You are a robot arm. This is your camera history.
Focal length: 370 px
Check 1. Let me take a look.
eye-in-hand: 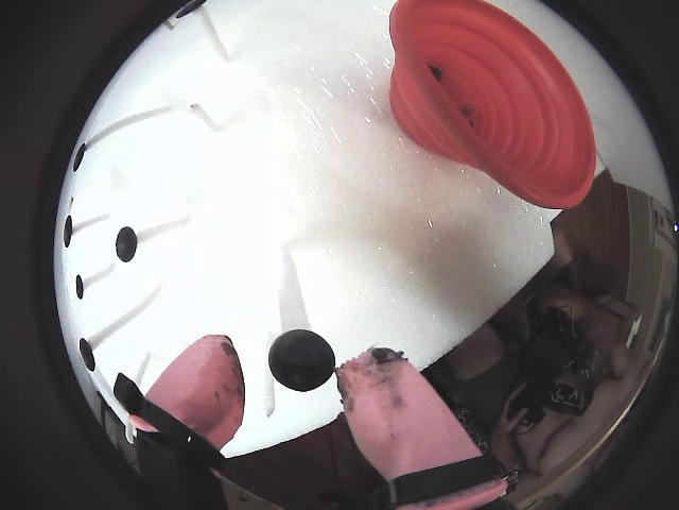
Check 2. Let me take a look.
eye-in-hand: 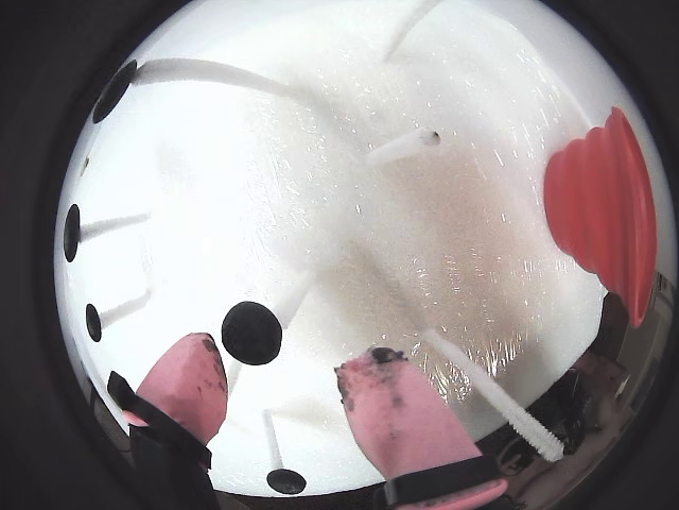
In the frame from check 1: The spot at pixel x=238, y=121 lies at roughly sixteen centimetres from the camera.
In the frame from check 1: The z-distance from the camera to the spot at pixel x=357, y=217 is sixteen centimetres.
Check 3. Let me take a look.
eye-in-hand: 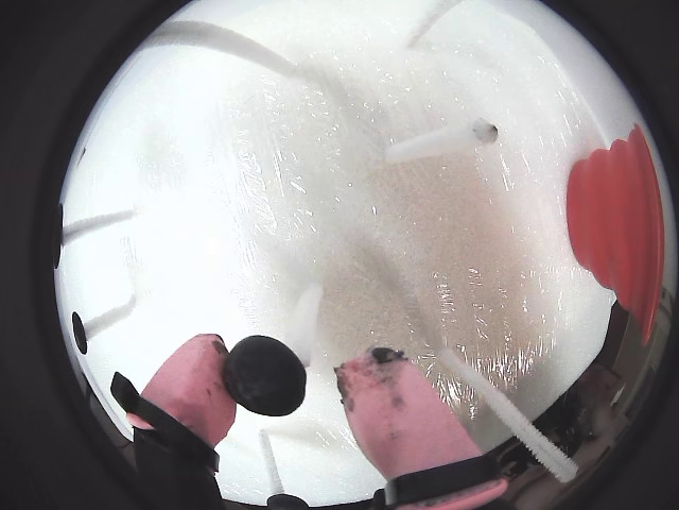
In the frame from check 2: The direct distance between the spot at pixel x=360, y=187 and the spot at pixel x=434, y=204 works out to three centimetres.
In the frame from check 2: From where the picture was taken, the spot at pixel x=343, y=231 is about seventeen centimetres away.
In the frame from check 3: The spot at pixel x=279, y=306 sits sixteen centimetres from the camera.
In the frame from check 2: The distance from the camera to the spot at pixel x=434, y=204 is seventeen centimetres.
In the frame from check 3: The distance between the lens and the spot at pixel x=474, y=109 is sixteen centimetres.
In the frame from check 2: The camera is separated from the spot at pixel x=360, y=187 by seventeen centimetres.
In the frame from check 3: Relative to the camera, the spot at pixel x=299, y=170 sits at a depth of sixteen centimetres.
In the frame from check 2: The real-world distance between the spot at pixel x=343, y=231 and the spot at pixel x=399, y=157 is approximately four centimetres.
